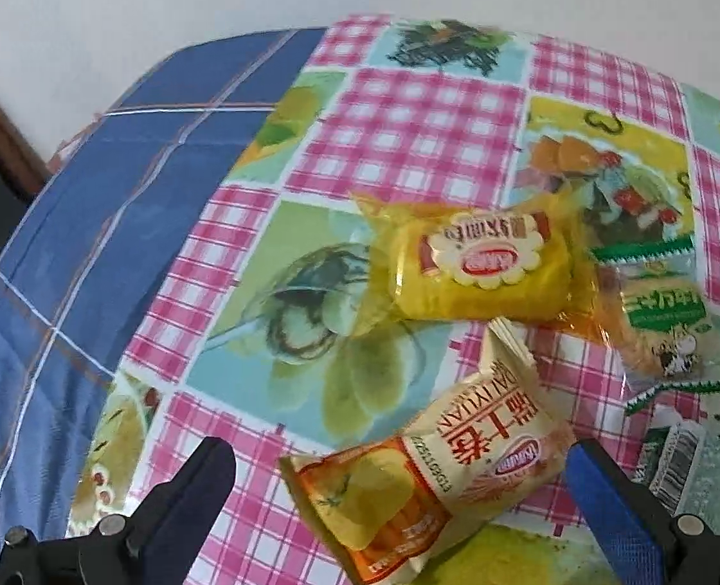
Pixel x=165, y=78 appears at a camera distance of 38 cm.
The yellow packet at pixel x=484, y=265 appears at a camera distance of 14 cm.
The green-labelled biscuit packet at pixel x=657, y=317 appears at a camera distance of 13 cm.
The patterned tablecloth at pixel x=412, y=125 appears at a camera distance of 23 cm.
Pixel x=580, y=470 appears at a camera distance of 9 cm.
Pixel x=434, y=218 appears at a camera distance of 15 cm.
